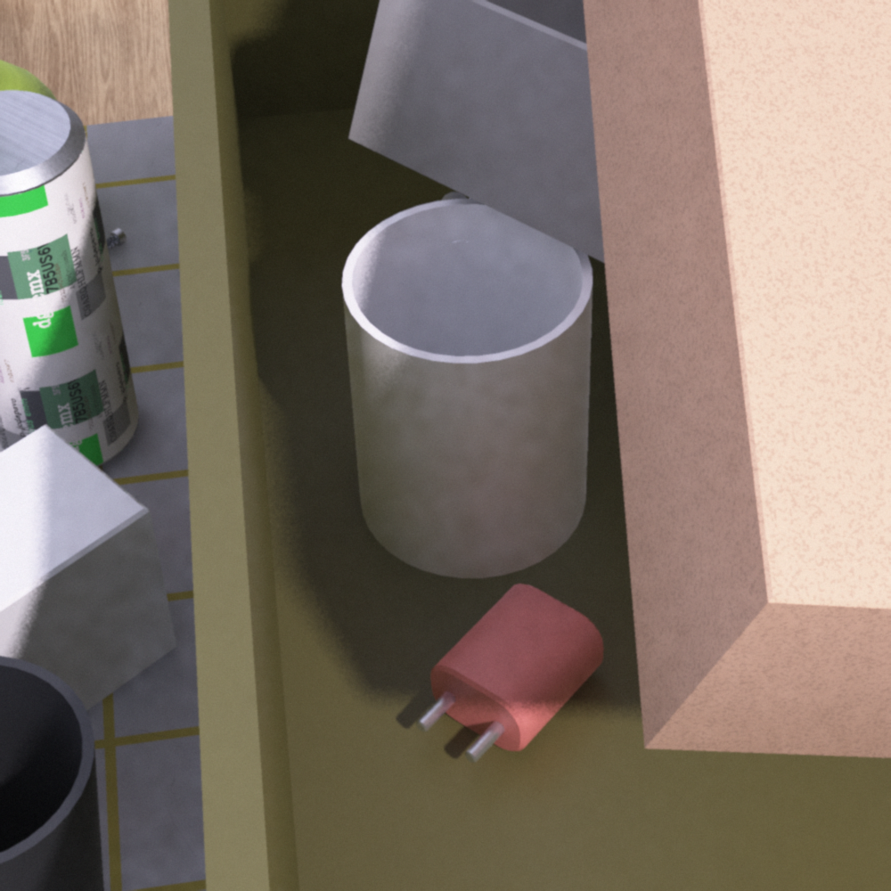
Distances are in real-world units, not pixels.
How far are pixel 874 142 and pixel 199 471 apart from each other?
0.174 metres

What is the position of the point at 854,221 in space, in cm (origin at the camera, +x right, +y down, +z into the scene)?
(8.8, -4.8, 43.8)

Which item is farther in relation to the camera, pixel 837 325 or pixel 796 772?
pixel 796 772

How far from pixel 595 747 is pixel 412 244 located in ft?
0.570

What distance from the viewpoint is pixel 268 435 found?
0.731 m

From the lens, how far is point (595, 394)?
0.741m

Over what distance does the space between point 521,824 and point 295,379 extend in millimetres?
211

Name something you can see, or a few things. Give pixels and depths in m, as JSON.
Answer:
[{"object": "charger", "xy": [514, 669], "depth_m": 0.622}]

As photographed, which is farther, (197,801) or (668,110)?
(197,801)

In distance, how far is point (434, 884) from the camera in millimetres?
599

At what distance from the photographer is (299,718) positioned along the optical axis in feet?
2.107

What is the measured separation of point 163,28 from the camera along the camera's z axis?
2170 mm

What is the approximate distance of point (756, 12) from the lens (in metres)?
0.461

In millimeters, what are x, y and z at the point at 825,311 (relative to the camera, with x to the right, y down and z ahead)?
(79, -28, 426)

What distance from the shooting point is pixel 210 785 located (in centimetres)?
42.4

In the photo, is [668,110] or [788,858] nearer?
[668,110]

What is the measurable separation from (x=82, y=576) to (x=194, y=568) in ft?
0.511

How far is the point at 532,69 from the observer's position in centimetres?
63.0
